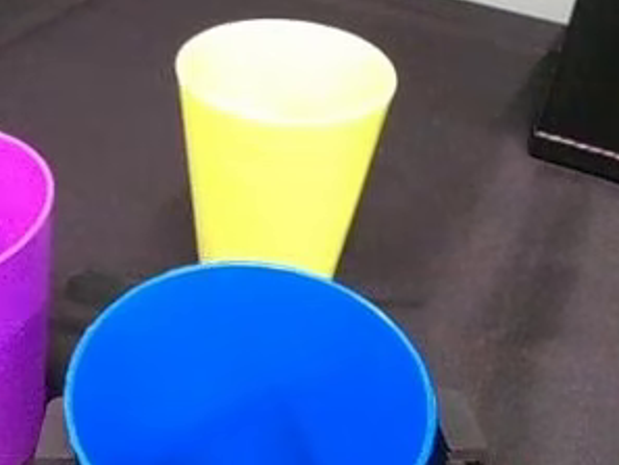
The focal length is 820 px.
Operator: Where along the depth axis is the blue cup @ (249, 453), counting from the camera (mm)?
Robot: 192 millimeters
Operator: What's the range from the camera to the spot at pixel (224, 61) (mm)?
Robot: 255 millimeters
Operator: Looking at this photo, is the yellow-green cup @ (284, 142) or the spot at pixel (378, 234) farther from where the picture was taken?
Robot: the spot at pixel (378, 234)
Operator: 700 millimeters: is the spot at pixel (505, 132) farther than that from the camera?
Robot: no
